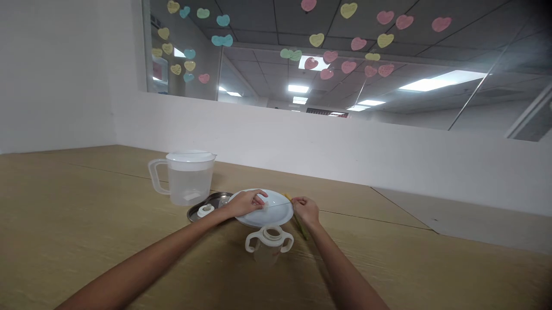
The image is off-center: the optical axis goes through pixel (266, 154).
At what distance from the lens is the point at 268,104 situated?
5.055 meters

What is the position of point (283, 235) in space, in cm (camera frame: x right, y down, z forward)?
(3.5, 22.4, 28.7)

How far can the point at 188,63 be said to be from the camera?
79.7 cm

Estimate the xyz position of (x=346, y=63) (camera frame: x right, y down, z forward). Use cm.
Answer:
(40.9, -62.1, 70.4)

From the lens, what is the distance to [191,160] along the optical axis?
413 millimetres

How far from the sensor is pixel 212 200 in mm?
504

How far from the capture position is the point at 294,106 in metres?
5.596

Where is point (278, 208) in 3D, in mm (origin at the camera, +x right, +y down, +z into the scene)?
(40, 235, 452)

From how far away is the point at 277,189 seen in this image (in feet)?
2.379

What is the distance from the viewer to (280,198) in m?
0.474

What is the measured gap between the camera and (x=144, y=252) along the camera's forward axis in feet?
0.727

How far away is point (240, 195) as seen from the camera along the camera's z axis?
336 mm
